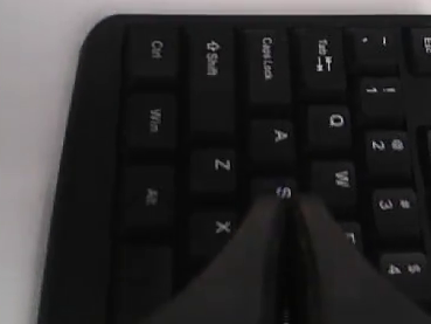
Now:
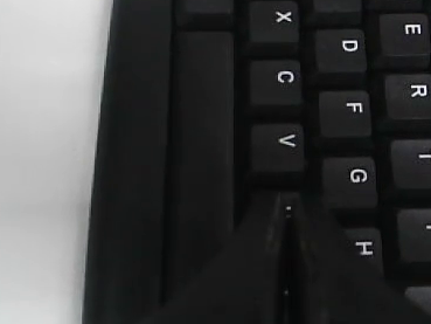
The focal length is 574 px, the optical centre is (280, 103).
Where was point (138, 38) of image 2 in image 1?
[78, 248]
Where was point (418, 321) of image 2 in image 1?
on the gripper
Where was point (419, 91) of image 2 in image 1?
hidden
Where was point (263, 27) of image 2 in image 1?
[202, 237]
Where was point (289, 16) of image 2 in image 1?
[228, 224]
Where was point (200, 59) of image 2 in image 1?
[139, 272]
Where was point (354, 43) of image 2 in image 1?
hidden
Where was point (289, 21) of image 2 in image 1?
[227, 229]
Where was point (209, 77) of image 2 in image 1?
[147, 293]
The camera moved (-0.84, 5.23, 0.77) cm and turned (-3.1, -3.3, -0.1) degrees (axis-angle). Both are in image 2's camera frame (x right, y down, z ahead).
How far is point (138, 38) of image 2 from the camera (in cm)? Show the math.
Same point in image 1: (78, 248)
Lens distortion: small
Corrected for the turn = (78, 248) rotated by (3.1, 3.3, 0.1) degrees = (116, 213)
Shift in y = 213 - 38 = 175 px
Pixels from centre = 213 - 103 = 110 px
Depth = (focal length * move down - pixels from centre * move ahead) / shift = (574 * 5.23 - 110 * 0.77) / 175 = (3002.02 - 84.7) / 175 = 2917.32 / 175 = 16.7 cm
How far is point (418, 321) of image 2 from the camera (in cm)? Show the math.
Same point in image 1: it moves with the camera, so can't triangulate
Depth by eye ≈ 7.0 cm
